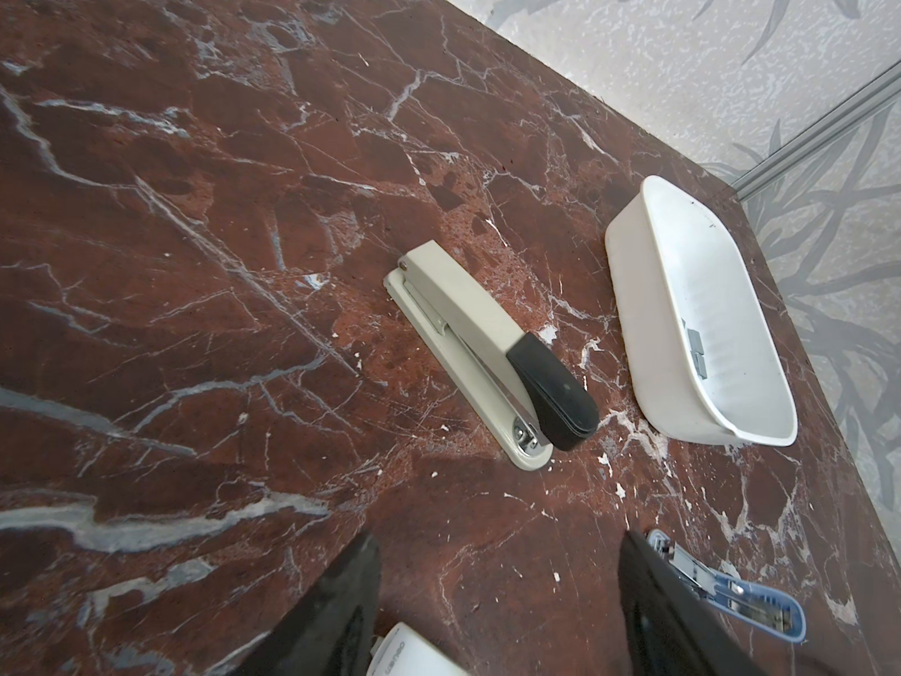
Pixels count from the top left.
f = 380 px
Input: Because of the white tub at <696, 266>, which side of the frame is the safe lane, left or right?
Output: left
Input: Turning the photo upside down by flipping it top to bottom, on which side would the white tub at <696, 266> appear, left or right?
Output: right
